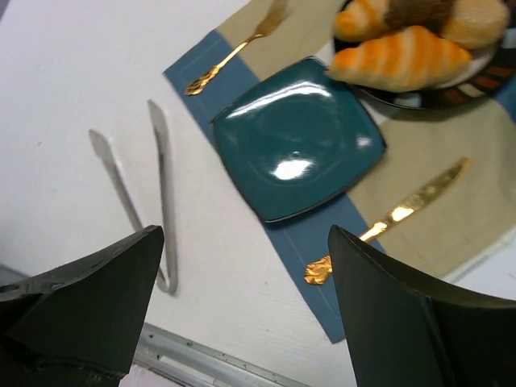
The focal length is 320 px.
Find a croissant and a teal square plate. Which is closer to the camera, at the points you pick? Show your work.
Croissant: pixel (407, 60), depth: about 33.9 cm
Teal square plate: pixel (298, 139), depth: about 39.8 cm
Comparison: 33.9 < 39.8
Closer to the camera: croissant
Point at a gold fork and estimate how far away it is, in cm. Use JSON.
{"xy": [196, 89], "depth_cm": 47.9}
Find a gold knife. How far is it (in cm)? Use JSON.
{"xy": [318, 272], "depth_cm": 36.6}
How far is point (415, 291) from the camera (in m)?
0.074
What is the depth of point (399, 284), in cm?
8.0
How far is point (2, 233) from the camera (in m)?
0.520
